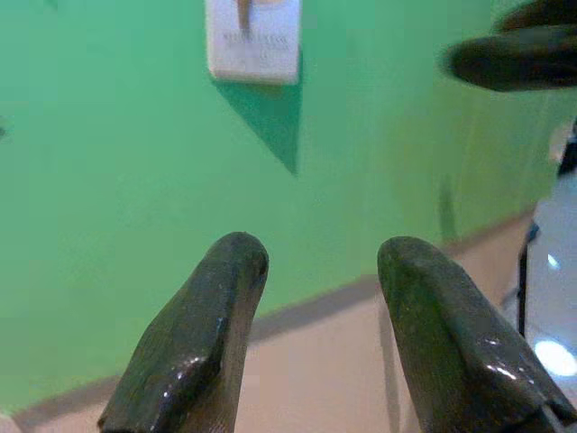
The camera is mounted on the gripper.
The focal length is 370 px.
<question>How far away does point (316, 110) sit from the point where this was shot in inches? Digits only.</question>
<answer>9.8</answer>
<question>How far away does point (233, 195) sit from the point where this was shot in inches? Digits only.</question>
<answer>9.8</answer>
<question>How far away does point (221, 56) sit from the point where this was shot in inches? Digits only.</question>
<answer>7.8</answer>
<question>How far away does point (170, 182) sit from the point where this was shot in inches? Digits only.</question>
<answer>8.9</answer>
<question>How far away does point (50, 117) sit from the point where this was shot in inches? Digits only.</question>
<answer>7.2</answer>
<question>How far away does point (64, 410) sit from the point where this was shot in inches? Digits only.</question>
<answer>10.3</answer>
